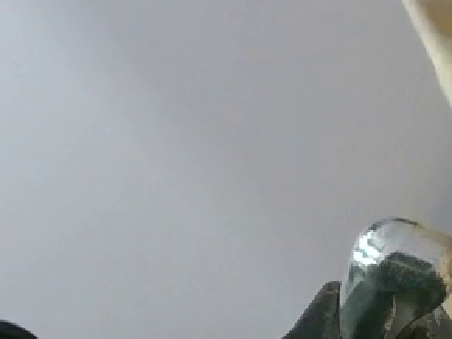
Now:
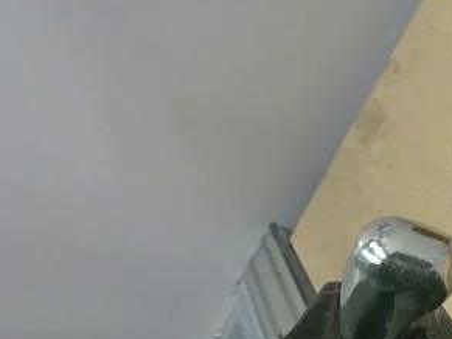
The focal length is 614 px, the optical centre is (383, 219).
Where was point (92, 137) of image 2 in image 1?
[255, 268]
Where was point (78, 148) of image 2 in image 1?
[246, 278]
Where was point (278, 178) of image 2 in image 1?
hidden
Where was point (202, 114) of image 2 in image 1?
[335, 234]
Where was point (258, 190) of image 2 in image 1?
hidden
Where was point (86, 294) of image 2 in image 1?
out of view
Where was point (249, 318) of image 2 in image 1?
out of view
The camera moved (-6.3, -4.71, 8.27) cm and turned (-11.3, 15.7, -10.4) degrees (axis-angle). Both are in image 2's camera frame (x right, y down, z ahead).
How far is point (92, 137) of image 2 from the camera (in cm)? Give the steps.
Same point in image 1: (255, 268)
Lens distortion: small
With the camera's turn undone = (255, 268) rotated by (11.3, -15.7, 10.4) degrees = (66, 102)
Parallax in y = 102 - 137 = -35 px
Pixels from centre = 102 - 219 = -117 px
Depth = (focal length · move down - pixels from centre · move ahead) / parallax = (614 · (-4.71) - (-117) · 8.27) / (-35) = (-2891.94 - (-967.59)) / (-35) = -1924.35 / (-35) = 55.0 cm
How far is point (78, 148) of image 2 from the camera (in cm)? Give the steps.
Same point in image 1: (246, 278)
Lens distortion: small
With the camera's turn undone = (246, 278) rotated by (11.3, -15.7, 10.4) degrees = (54, 111)
Parallax in y = 111 - 148 = -37 px
Pixels from centre = 111 - 219 = -108 px
Depth = (focal length · move down - pixels from centre · move ahead) / parallax = (614 · (-4.71) - (-108) · 8.27) / (-37) = (-2891.94 - (-893.16)) / (-37) = -1998.78 / (-37) = 54.0 cm
